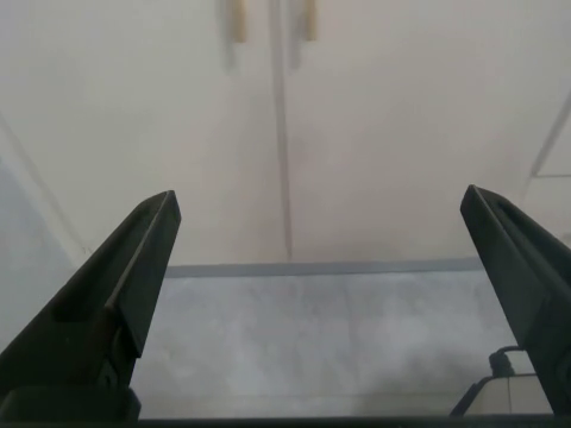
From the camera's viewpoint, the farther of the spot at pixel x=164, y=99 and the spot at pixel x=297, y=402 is the spot at pixel x=297, y=402.
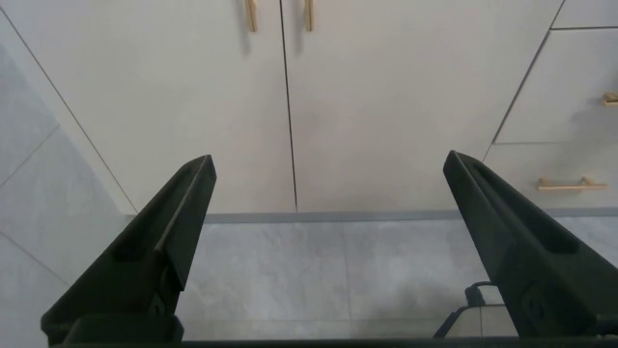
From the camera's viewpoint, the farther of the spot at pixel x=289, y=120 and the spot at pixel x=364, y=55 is the spot at pixel x=289, y=120.
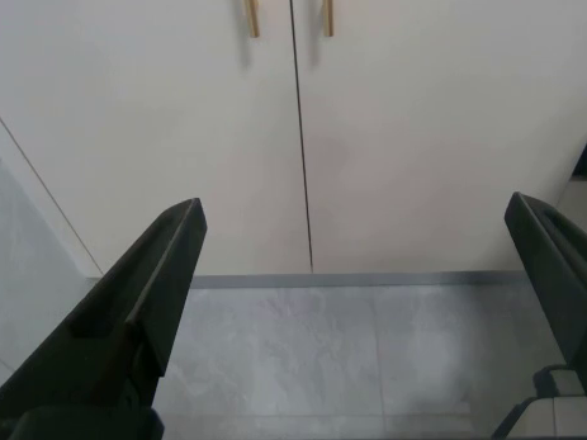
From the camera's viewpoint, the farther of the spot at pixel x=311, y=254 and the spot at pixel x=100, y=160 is the spot at pixel x=311, y=254.
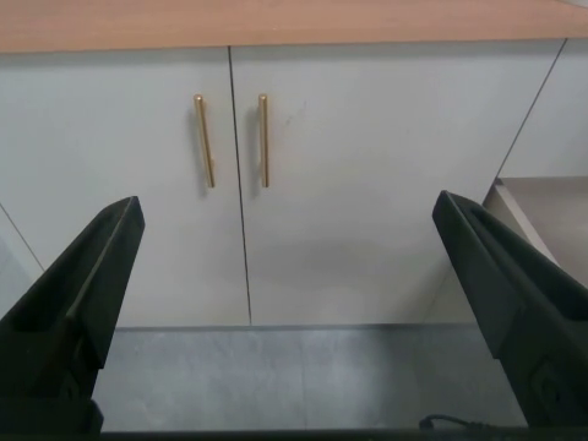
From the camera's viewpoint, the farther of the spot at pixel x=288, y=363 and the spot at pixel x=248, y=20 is the spot at pixel x=288, y=363.
